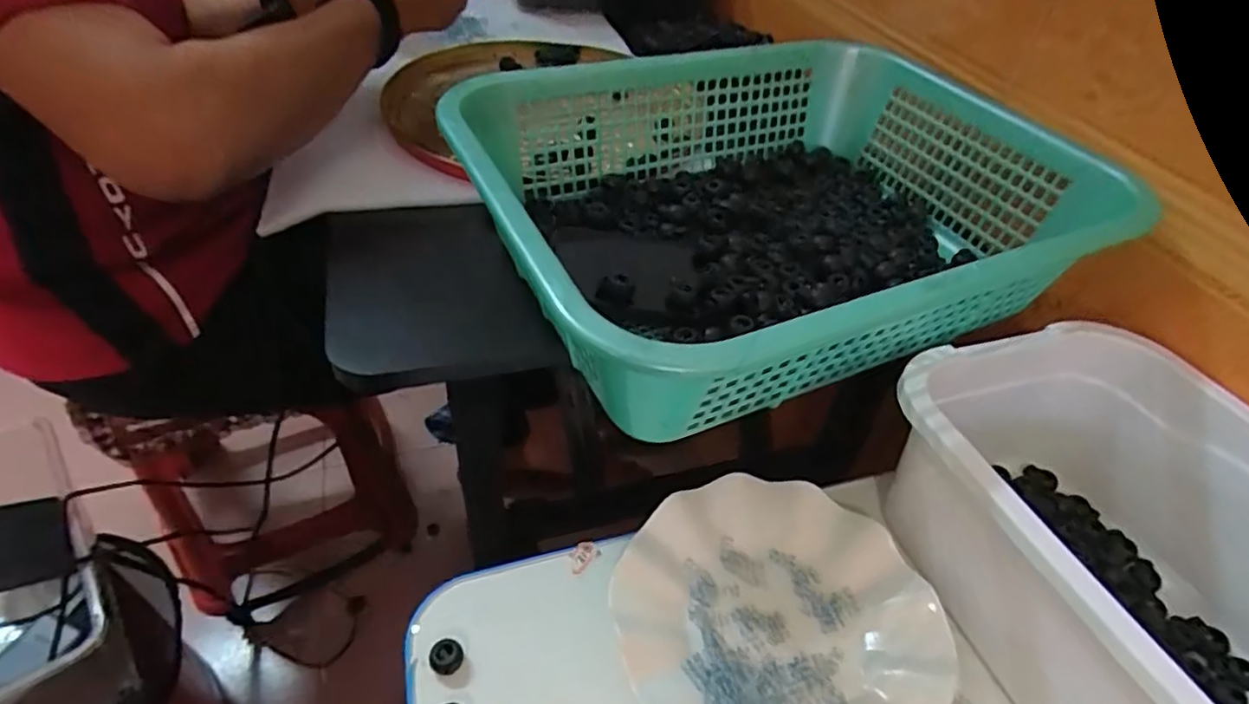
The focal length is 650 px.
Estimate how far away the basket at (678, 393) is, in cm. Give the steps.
Edges: (590, 389), (1144, 183)
Real size ≈ 39.7 cm
Apparent size = sqrt((1144 - 590)^2 + (389 - 183)^2) = 591 px
Depth = focal length * real size / apparent size = 650 * 39.7 / 591 = 43.7 cm
